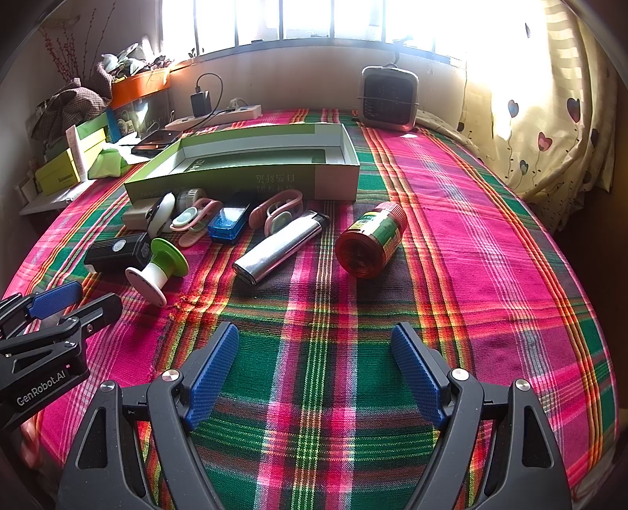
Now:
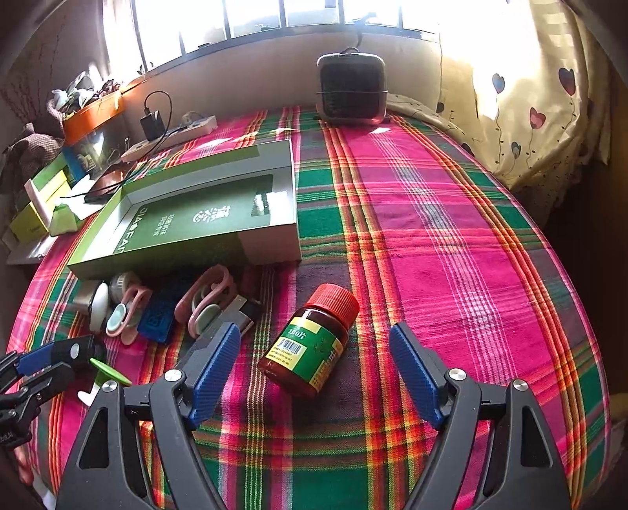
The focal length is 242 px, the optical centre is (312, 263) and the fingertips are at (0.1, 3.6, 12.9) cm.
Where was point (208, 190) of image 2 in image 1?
[265, 153]
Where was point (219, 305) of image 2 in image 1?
[292, 214]
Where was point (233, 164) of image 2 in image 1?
[289, 136]
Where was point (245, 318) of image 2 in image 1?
[315, 224]
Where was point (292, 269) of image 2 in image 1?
[348, 204]
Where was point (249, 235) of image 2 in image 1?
[321, 169]
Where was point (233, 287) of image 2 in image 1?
[302, 207]
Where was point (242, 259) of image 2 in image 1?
[309, 190]
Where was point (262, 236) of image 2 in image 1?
[330, 172]
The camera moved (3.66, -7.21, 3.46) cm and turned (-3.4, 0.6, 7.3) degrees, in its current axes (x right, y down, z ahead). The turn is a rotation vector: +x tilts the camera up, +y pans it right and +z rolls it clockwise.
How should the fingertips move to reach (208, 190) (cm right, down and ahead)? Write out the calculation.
Match in image 1: (265, 153)
Lens distortion: too large to triangulate
Depth ~ 25.3 cm
Right of the camera ~ -12.1 cm
Down from the camera ~ -8.4 cm
Offset = (right, down, depth) - fingertips = (-12.1, -8.4, 25.3) - (0.1, 3.6, 12.9) = (-12.2, -12.0, 12.4) cm
Between the fingers? no
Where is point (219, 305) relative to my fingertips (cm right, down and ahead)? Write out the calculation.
Match in image 1: (292, 214)
Lens distortion: small
With the camera's turn undone = (292, 214) rotated by (3.4, -0.6, -7.3) degrees = (282, 202)
Shift in y = 202 - 305 = -103 px
Pixels from centre = 202 - 263 = -61 px
Depth = (focal length * move down - pixels from centre * move ahead) / shift = (242 * (-7.21) - (-61) * 3.46) / (-103) = (-1744.82 - (-211.06)) / (-103) = -1533.76 / (-103) = 14.9 cm
Right of the camera ~ -6.1 cm
Down from the camera ~ 2.8 cm
Offset = (right, down, depth) - fingertips = (-6.1, 2.8, 14.9) - (0.1, 3.6, 12.9) = (-6.2, -0.8, 2.0) cm
Between the fingers? no
